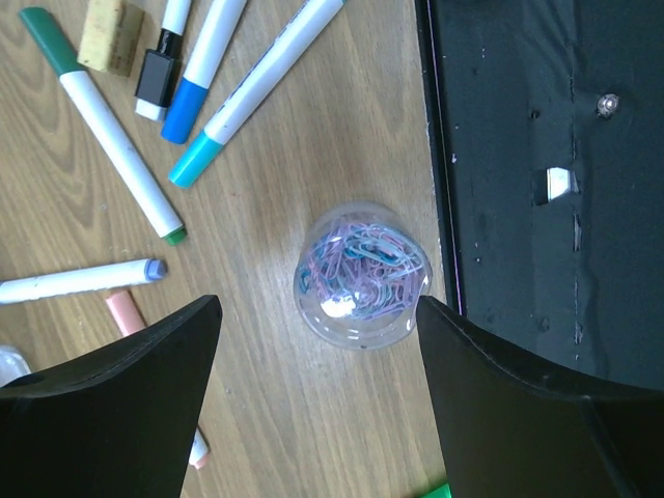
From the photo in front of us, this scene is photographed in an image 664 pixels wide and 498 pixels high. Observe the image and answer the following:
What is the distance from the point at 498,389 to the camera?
79 mm

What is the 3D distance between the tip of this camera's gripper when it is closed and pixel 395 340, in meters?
0.05

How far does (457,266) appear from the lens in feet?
0.73

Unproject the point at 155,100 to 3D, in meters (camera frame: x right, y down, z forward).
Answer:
(-0.084, -0.072, 0.189)

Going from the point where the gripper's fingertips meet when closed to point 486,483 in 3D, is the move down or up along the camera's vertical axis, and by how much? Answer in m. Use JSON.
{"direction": "down", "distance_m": 0.030}

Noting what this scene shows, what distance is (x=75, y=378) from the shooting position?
7.6 cm

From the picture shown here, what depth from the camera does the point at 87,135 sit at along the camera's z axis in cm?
20.5

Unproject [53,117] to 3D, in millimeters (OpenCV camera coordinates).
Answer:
(-142, -69, 203)

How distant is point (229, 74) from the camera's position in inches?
7.66

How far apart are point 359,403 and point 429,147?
15.6 centimetres

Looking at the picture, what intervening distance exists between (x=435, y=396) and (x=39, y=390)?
102 mm

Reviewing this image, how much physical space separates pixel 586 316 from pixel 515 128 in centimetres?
11.6

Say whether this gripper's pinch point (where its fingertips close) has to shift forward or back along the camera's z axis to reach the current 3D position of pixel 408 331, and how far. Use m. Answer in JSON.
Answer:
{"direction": "forward", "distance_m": 0.027}

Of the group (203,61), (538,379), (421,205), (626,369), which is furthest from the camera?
(626,369)

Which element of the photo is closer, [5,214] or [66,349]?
[5,214]

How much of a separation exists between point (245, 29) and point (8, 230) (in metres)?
0.17

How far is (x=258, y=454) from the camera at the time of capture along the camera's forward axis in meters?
0.26

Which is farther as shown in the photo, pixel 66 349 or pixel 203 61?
pixel 66 349

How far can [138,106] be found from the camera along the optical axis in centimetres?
19.1

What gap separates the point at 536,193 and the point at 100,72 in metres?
0.23

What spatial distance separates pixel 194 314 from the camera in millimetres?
122

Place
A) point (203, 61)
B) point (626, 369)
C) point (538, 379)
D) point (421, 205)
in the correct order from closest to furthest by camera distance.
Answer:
point (538, 379) < point (203, 61) < point (421, 205) < point (626, 369)

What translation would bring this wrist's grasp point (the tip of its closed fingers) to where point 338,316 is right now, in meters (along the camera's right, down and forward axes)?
(0.008, 0.008, 0.026)

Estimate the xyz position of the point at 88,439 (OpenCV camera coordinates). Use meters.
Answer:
(-0.042, 0.032, 0.069)

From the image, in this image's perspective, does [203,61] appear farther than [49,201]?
No

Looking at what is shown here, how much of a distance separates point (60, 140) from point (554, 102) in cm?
24.8

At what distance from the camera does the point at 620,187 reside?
20.7 cm
